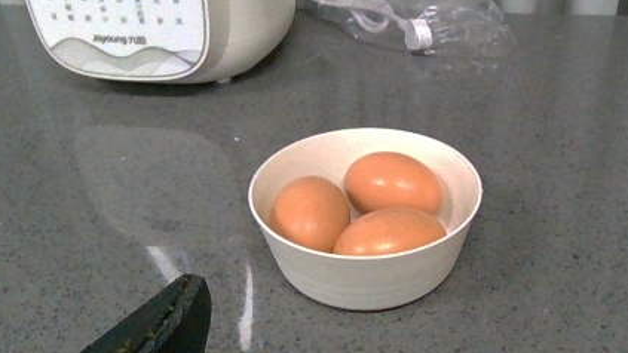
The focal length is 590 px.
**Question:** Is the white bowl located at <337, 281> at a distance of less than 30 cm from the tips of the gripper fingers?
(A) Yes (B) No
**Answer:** (A) Yes

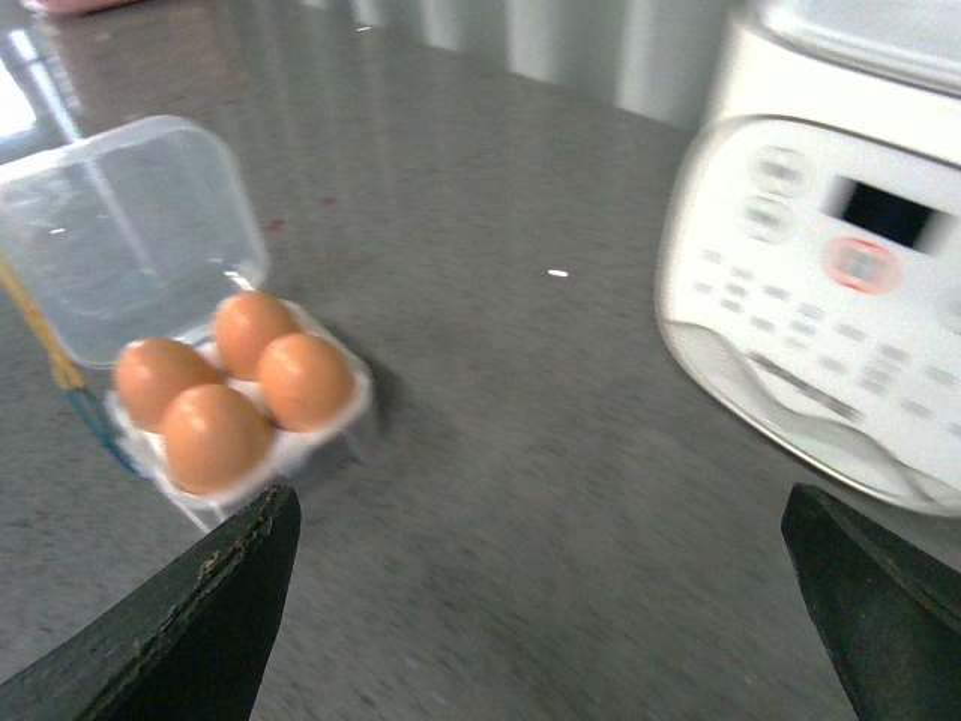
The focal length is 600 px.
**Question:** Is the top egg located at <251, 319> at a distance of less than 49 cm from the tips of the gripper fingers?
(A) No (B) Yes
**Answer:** (B) Yes

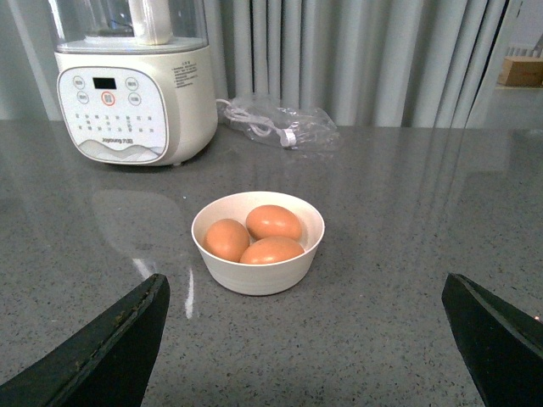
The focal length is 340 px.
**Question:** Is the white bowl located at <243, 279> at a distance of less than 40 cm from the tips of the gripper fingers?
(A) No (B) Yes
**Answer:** (B) Yes

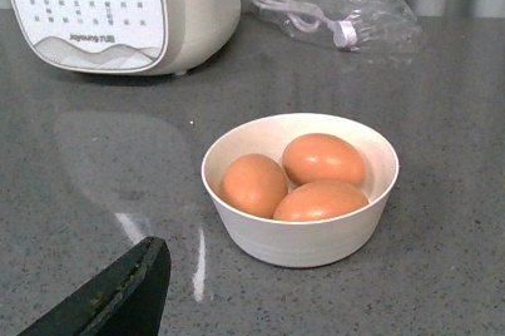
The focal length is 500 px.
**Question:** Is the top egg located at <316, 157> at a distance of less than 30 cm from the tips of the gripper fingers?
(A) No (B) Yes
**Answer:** (B) Yes

